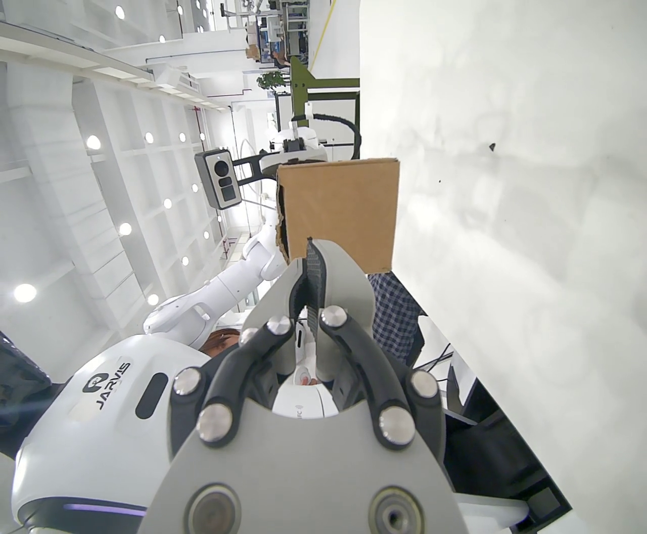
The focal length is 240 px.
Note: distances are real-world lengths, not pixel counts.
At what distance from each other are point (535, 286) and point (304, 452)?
25.9 centimetres

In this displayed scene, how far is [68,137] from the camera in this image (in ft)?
11.147

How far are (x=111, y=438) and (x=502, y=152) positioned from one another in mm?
545

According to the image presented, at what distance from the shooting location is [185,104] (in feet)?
19.339

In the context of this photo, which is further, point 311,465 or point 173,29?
point 173,29

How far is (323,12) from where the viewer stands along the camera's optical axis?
2975mm

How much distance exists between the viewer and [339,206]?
0.534 ft

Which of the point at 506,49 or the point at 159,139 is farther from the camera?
the point at 159,139

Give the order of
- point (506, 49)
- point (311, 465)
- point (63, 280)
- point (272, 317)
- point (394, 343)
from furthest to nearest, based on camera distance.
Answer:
point (63, 280) > point (394, 343) > point (506, 49) > point (272, 317) > point (311, 465)

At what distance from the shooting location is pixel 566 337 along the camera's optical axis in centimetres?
18.3

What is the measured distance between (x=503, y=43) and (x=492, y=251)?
0.203 metres

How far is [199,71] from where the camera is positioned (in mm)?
4270

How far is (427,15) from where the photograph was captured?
0.302 metres

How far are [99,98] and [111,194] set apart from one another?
159.7 cm

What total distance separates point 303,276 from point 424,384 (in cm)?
6.6

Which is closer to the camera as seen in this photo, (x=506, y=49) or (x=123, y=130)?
(x=506, y=49)

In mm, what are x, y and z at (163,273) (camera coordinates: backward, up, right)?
(-4859, -400, -3222)

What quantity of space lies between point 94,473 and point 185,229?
20.591 feet

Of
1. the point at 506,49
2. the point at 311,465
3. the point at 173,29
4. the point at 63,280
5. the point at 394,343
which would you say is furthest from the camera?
the point at 173,29

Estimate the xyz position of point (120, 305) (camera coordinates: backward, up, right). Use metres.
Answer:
(-4.038, -0.902, -3.492)

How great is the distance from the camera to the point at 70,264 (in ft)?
11.535

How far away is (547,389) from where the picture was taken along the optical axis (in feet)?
0.667

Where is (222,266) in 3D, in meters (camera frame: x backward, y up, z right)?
(-6.683, -0.339, -2.724)
